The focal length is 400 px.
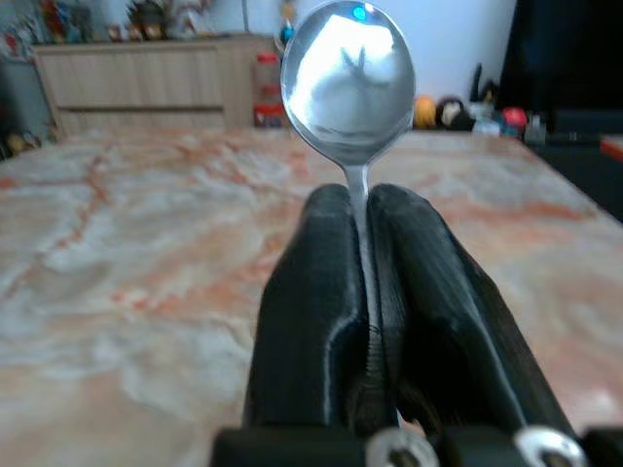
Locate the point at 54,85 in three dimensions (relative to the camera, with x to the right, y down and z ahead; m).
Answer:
(-0.742, -0.418, 1.146)

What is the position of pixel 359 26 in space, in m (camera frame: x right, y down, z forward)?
(0.015, -0.060, 0.116)

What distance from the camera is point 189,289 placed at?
0.313m

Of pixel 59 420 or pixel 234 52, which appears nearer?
pixel 59 420

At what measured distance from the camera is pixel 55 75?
1131mm

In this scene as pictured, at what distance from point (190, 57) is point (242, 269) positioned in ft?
2.941

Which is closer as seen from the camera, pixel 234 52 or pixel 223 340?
pixel 223 340

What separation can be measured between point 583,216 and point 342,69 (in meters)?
0.418

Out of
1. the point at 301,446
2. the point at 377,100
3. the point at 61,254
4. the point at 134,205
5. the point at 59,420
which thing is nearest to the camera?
the point at 301,446

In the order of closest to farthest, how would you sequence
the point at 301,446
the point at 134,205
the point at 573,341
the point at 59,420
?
the point at 301,446 → the point at 59,420 → the point at 573,341 → the point at 134,205

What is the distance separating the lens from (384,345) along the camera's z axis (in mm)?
70

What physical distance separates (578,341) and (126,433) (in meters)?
0.273

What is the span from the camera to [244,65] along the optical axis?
120.5 cm

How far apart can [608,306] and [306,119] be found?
0.286 m

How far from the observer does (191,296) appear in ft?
1.002

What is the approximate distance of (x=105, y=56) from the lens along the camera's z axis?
1.080m

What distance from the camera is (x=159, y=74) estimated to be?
3.550 ft

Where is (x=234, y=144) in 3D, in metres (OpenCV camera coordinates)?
(-0.136, -0.152, 0.711)

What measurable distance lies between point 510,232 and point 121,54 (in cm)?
109.1

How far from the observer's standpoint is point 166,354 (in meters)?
0.250

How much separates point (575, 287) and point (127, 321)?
0.337 m

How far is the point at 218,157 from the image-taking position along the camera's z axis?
64.2 cm

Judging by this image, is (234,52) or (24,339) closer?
(24,339)
